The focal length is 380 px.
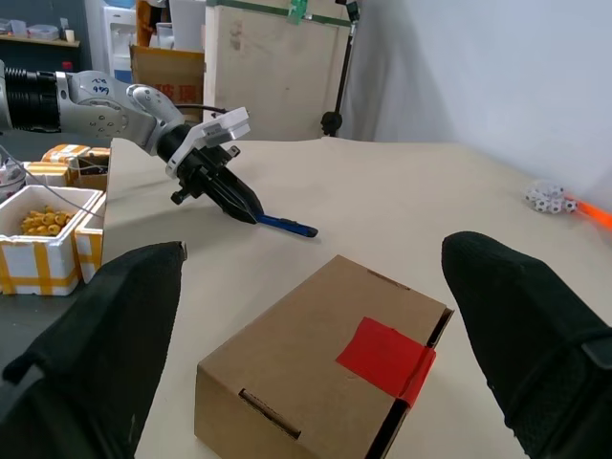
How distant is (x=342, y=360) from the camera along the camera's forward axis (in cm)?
18.5

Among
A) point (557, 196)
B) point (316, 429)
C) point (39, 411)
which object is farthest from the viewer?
point (557, 196)

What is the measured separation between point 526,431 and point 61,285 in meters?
1.41

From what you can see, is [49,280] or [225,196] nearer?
[225,196]

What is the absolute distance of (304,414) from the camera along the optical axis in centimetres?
15.5

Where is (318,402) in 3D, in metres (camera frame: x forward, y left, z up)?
(0.162, -0.009, -0.076)

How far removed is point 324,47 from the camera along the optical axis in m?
0.96

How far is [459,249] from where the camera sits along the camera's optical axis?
0.09 m

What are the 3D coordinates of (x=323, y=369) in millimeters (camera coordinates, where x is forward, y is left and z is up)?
(179, -12, -68)

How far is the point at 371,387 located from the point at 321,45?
94.6 centimetres

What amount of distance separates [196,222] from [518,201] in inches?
20.13

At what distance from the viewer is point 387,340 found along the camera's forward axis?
0.20 metres

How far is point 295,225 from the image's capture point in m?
0.41

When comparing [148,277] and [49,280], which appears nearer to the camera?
[148,277]

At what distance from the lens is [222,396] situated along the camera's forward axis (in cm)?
16.7

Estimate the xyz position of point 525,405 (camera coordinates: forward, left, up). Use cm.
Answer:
(6.9, -4.2, -3.3)

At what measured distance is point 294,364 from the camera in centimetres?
17.9

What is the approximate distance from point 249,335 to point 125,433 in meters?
0.13

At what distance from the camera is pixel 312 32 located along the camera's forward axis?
932 millimetres

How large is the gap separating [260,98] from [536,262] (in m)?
0.95

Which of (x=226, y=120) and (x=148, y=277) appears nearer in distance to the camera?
(x=148, y=277)

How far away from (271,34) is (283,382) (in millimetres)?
898

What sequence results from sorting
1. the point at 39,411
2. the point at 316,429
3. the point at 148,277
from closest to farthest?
1. the point at 39,411
2. the point at 148,277
3. the point at 316,429
